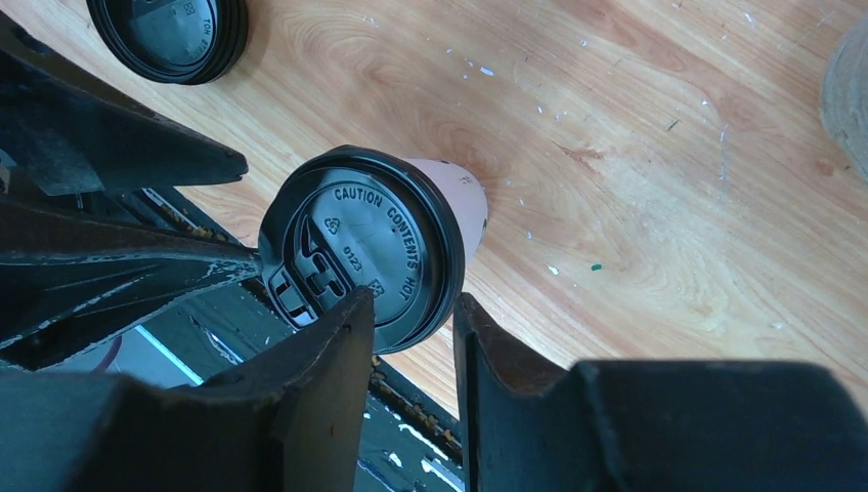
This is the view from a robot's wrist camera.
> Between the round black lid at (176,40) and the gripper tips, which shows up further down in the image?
In the image, the gripper tips appear further down.
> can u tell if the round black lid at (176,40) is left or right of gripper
Left.
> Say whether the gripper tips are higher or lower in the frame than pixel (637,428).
In the frame, the gripper tips appear higher than pixel (637,428).
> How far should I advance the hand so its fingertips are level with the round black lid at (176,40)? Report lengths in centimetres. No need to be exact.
Around 21 centimeters forward.
